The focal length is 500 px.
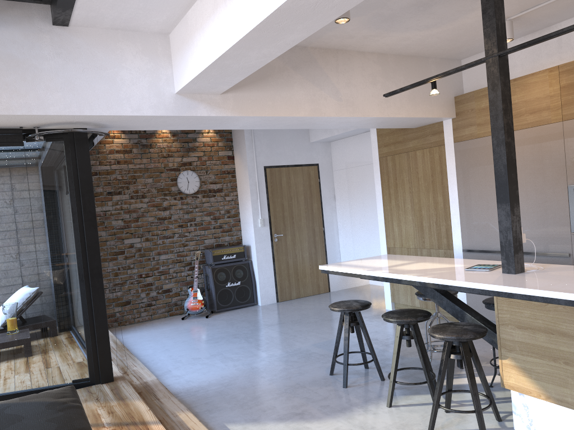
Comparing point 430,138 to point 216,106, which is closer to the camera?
point 216,106

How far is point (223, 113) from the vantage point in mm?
3983

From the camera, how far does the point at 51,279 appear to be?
393 centimetres

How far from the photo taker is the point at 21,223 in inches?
153

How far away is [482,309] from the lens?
17.1 ft

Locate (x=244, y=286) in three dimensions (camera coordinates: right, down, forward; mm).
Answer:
(-653, 980, 7565)

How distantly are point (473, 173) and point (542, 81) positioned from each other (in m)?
1.10

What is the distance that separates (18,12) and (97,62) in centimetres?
55

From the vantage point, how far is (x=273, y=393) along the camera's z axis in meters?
3.98

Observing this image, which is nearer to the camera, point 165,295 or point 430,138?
point 430,138

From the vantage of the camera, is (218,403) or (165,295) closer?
(218,403)

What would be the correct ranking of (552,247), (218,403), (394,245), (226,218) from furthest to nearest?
1. (226,218)
2. (394,245)
3. (552,247)
4. (218,403)

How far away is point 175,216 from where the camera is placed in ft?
24.4

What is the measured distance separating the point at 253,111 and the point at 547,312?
8.61 ft

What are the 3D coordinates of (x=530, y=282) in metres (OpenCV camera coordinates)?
(1.43, 0.35, 2.92)

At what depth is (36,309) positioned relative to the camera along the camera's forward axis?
3914 mm

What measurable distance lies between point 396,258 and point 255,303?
352cm

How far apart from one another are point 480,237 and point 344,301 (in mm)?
1839

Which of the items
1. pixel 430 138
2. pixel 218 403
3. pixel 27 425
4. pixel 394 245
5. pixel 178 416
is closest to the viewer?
pixel 27 425

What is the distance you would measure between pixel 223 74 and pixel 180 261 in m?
4.52

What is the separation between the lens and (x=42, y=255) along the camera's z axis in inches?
154

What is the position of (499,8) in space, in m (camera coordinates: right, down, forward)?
(1.36, -1.37, 3.18)

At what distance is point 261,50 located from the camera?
294 cm
